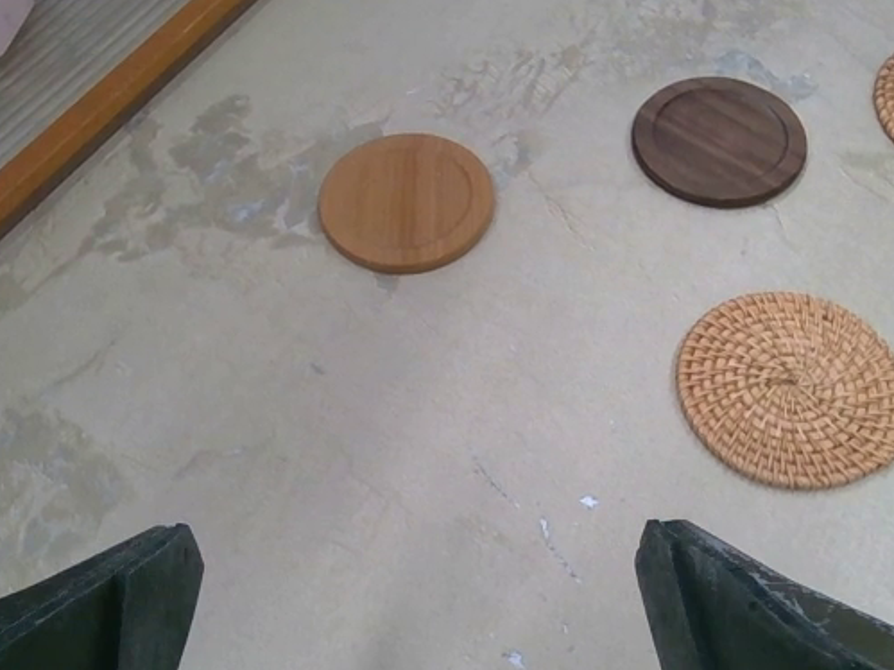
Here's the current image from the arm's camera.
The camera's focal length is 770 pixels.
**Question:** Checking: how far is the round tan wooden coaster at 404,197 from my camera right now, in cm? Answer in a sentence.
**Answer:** The round tan wooden coaster at 404,197 has a depth from the camera of 39.5 cm.

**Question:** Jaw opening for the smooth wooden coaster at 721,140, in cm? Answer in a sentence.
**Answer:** The smooth wooden coaster at 721,140 is approximately 8.9 cm in width.

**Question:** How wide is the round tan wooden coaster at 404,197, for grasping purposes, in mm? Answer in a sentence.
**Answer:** The round tan wooden coaster at 404,197 measures 89 mm across.

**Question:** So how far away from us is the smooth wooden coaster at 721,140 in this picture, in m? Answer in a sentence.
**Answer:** The smooth wooden coaster at 721,140 is at a depth of 0.402 m.

